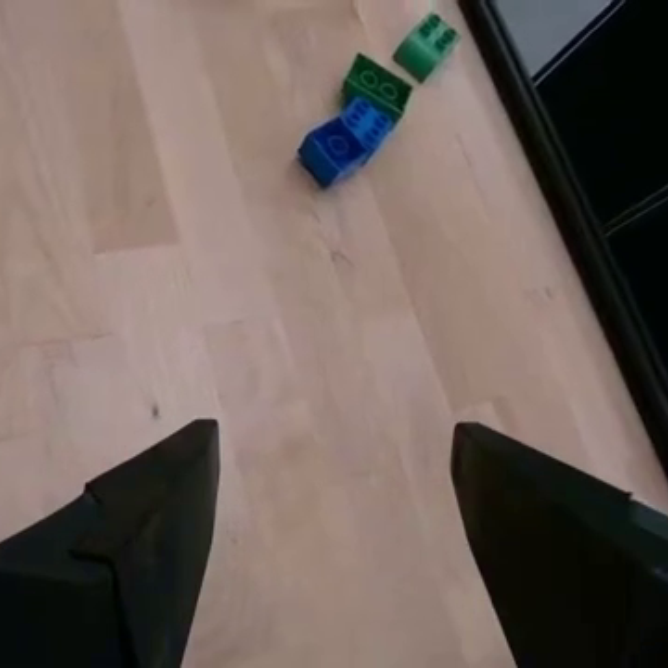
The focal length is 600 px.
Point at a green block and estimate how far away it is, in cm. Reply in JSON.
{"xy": [372, 84], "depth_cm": 41.6}
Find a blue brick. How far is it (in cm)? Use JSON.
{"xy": [331, 149], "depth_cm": 37.8}
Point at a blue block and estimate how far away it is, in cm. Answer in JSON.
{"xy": [364, 119], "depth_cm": 40.5}
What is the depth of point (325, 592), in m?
0.303
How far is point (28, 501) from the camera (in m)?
0.270
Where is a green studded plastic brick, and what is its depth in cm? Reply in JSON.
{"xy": [429, 43], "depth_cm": 45.8}
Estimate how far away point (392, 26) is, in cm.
47.6
